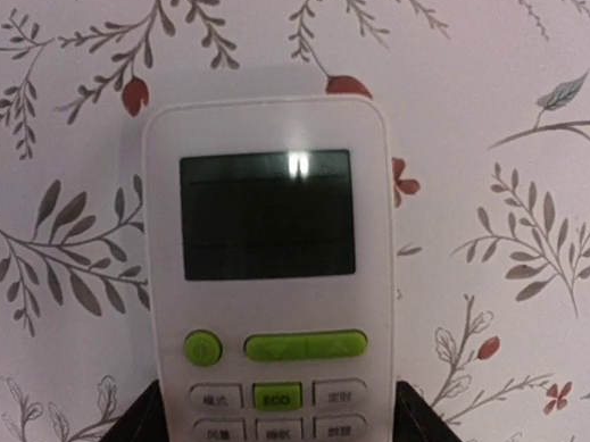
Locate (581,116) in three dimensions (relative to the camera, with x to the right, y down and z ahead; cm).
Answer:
(9.3, -3.2, 9.8)

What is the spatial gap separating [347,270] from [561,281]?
7.4 centimetres

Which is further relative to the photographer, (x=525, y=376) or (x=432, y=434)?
(x=525, y=376)

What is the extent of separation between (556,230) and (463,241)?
0.110 feet

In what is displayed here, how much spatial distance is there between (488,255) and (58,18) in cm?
14.6

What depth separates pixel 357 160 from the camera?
0.08 metres

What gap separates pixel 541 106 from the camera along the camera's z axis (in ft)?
0.32

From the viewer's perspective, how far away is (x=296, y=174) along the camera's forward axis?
0.08 meters

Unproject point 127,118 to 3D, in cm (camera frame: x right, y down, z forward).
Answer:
(-4.5, -2.7, 9.5)

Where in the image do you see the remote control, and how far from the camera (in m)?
(266, 278), 0.080 m

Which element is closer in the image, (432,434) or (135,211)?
(432,434)

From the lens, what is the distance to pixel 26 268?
0.313 ft

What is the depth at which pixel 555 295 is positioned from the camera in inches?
3.92

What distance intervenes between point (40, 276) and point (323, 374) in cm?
8.3

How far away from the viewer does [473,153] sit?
98 mm

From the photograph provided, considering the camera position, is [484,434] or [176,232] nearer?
[176,232]

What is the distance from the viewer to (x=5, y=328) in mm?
96

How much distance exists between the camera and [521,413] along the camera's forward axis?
0.10m
